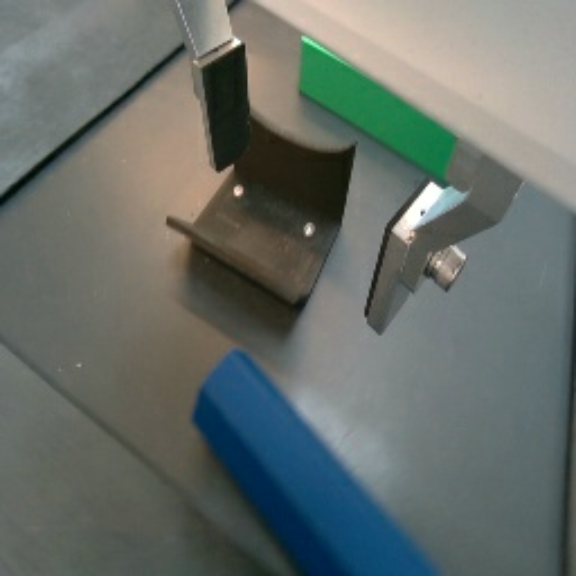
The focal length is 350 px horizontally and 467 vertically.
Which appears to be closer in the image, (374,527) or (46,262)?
(374,527)

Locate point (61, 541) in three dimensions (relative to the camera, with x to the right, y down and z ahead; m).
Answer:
(-0.106, 0.092, 0.167)

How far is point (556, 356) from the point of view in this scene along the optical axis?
0.931 feet

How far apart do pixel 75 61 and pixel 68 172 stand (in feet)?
0.328

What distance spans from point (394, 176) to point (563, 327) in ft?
0.604

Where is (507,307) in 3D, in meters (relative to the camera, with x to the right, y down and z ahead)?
(0.198, 0.013, 0.305)

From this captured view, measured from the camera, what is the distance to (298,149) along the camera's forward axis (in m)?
0.307

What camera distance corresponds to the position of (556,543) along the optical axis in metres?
0.222

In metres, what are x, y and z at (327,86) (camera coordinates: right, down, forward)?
(0.054, -0.178, 0.412)

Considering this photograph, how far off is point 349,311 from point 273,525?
14.5cm

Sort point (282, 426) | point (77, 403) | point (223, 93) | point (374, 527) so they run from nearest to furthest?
point (223, 93) → point (374, 527) → point (282, 426) → point (77, 403)

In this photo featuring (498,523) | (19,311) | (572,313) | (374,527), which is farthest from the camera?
(572,313)

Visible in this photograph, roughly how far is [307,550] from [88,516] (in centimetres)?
11.6

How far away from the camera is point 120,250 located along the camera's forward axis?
31.5 cm

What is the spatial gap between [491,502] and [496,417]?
49 millimetres

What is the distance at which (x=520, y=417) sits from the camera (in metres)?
0.259

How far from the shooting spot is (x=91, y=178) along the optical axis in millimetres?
356

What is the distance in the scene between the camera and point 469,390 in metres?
0.268

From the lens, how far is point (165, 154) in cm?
37.7

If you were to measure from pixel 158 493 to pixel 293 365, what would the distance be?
0.114 m

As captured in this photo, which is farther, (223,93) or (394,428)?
(394,428)

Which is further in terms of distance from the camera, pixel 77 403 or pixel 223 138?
pixel 77 403

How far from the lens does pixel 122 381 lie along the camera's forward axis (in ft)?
0.854
